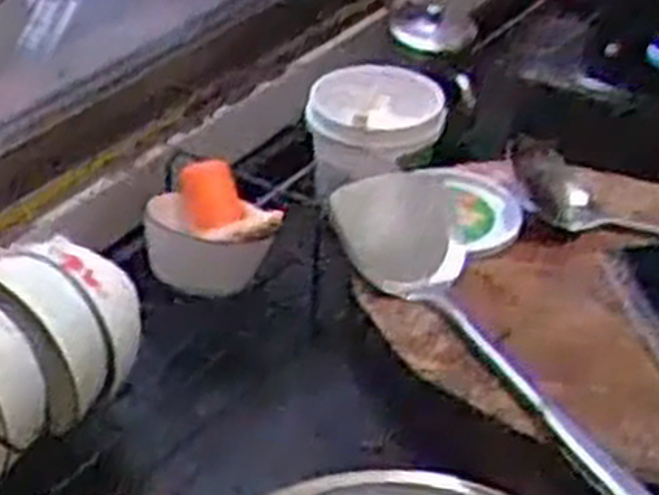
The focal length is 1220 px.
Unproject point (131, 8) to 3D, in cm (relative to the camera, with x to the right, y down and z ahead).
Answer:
(-23.9, -28.9, 145.4)

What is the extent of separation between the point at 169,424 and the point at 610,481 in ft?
1.07

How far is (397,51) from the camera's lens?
1207mm

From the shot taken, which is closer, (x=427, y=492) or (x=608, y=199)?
(x=427, y=492)

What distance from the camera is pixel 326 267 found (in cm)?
99.6

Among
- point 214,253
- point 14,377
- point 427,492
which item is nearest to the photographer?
point 14,377

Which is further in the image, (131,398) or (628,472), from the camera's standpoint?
(131,398)

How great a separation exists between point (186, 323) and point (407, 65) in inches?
14.78

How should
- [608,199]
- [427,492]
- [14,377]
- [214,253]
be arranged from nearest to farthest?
1. [14,377]
2. [427,492]
3. [214,253]
4. [608,199]

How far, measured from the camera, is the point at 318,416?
3.204 ft

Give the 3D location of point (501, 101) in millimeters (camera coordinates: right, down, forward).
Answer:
(157, -135, 1164)

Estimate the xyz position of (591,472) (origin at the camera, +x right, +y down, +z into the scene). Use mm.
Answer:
(169, 148, 840)

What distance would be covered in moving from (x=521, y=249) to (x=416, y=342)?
15.8 centimetres

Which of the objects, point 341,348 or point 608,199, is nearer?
point 341,348

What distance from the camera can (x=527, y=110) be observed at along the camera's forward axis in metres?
1.20

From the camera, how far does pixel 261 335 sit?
980 millimetres

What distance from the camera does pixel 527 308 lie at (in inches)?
39.02

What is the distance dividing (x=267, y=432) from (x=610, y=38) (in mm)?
579

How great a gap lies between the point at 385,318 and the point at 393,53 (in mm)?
341

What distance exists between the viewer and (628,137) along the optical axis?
1236 millimetres

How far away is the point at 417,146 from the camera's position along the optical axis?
115.9 centimetres

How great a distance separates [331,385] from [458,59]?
0.41 meters

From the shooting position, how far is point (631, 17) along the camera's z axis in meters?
1.28
